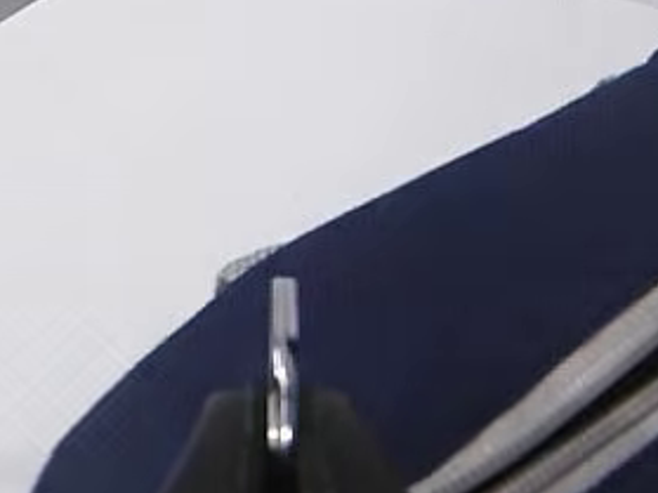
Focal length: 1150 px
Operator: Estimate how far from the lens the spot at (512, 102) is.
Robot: 61.0 centimetres.
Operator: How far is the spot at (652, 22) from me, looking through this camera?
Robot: 63.1 centimetres.
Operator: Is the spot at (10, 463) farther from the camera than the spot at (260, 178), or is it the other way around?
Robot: The spot at (260, 178).
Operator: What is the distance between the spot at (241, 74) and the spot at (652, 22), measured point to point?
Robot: 23.6 centimetres.
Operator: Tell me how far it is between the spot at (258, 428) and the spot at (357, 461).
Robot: 1.1 centimetres.
